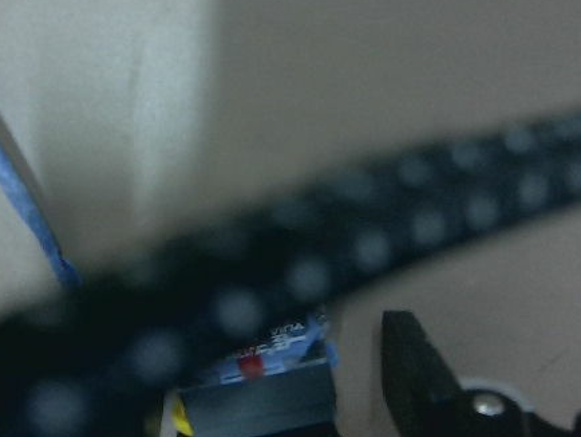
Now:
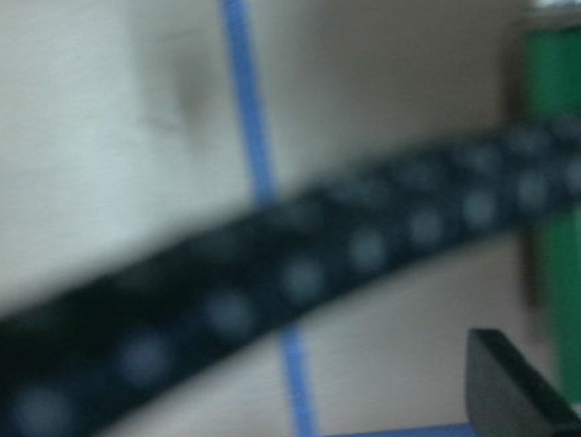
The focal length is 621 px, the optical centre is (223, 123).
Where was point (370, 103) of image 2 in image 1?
out of view
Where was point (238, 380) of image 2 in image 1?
out of view
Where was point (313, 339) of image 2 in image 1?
out of view
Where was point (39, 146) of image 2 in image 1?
out of view
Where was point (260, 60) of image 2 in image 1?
out of view
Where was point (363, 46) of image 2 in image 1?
out of view
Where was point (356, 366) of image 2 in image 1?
out of view
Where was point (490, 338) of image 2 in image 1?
on the gripper
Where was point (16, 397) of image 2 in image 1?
on the gripper
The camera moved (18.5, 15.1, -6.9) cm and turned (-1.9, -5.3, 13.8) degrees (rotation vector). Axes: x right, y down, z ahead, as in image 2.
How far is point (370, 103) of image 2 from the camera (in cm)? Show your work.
Same point in image 1: out of view, so can't triangulate
Depth by eye ~ 24.6 cm
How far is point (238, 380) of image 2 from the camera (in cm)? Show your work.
Same point in image 1: out of view, so can't triangulate
Depth by eye ~ 28.1 cm
